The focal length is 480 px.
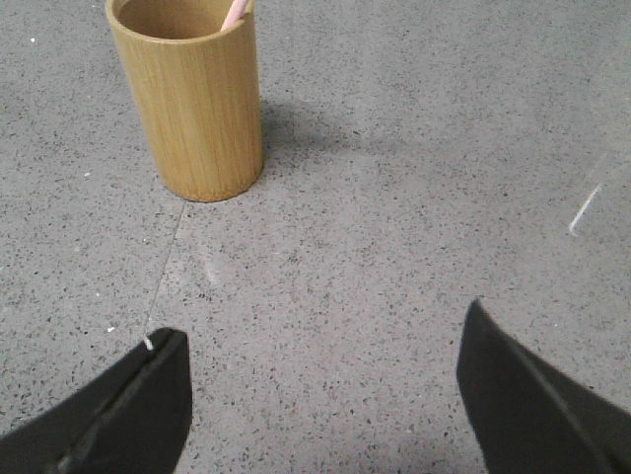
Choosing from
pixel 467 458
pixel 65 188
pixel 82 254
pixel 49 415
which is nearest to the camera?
pixel 49 415

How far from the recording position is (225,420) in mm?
268

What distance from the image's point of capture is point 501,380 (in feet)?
0.30

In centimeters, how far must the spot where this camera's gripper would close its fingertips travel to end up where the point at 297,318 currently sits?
19.1

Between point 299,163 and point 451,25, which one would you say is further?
point 451,25

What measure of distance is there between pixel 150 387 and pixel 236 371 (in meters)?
0.20

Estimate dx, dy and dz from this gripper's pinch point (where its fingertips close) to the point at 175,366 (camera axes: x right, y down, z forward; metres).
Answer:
(-0.032, -0.002, -0.012)

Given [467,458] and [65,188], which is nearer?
[467,458]

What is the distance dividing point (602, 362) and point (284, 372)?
19.0cm

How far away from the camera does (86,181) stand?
1.210 feet

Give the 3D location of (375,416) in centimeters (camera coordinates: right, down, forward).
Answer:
(3.5, 10.5, 27.1)

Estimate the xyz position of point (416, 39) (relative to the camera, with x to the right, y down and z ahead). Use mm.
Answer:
(104, -186, 489)

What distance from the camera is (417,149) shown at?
15.62 inches

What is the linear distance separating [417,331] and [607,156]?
23.2 cm

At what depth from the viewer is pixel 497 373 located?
3.67 inches

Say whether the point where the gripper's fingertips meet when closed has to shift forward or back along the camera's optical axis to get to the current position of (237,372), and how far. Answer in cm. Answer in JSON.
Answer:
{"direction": "forward", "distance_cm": 16.7}

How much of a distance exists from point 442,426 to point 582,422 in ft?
0.71

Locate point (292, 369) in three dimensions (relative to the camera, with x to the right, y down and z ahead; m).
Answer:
(-0.012, 0.084, 0.285)

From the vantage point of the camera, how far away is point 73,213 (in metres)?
0.35

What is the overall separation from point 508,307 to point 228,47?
232mm

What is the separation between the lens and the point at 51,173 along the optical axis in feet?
1.22

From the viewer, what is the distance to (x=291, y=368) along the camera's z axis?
11.25 inches

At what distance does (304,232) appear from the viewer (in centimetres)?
34.4

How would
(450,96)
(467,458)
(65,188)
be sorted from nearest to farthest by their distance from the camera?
1. (467,458)
2. (65,188)
3. (450,96)

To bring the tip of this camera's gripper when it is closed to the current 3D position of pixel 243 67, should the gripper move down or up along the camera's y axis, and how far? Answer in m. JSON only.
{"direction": "up", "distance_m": 0.124}

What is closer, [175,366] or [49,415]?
[49,415]

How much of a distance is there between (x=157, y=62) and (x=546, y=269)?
0.28 meters
